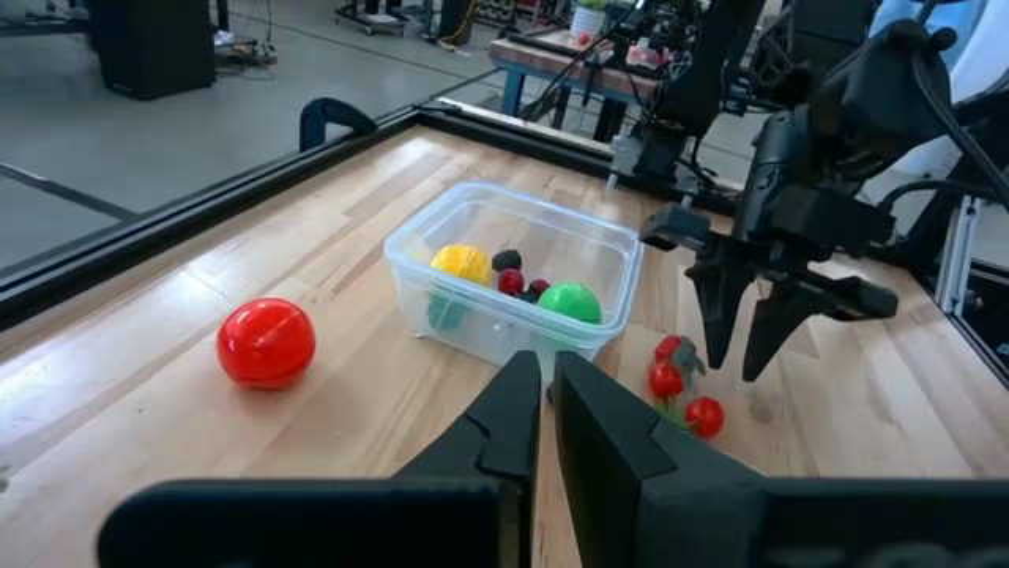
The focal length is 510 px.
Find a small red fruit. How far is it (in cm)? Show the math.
Position in the image: (705, 415)
Edge pixels: (691, 403), (720, 432)
Apparent size = sqrt((720 - 691)^2 + (432 - 403)^2) = 41 px
Real size: about 2.6 cm
Depth = focal length * real size / apparent size = 510 * 2.6 / 41 = 32.3 cm
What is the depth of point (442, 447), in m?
0.065
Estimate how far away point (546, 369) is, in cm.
34.6
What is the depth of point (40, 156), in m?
2.204
